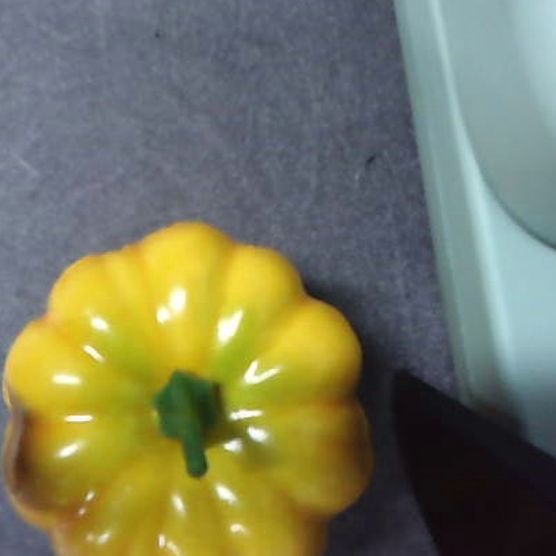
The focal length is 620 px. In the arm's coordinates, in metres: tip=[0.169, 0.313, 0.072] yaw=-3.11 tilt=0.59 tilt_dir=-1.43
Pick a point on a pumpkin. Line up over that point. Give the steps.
Pumpkin: pixel (189, 408)
Going straight down, the gripper lands at: (193, 394)
Gap right in the image ≈ 0.000 m
Gap up in the image ≈ -0.002 m
Image right, in the arm's axes = (cos(yaw), sin(yaw)) = (cos(-3.11), sin(-3.11)) = (-1.000, -0.032)
Image up, in the arm's axes = (-sin(yaw), cos(yaw)) = (0.032, -1.000)
Move = gap right × image right + gap up × image up = 0.000 × (-1.000, -0.032) + (-0.002) × (0.032, -1.000) = (0.000, 0.002) m
Target = tip + move = (0.169, 0.313) + (0.000, 0.002) = (0.169, 0.315) m
Length of the move = √(0.000² + 0.002²) = 0.002 m
Already lined up (within 0.02 m)? 0.002 < 0.02, so yes
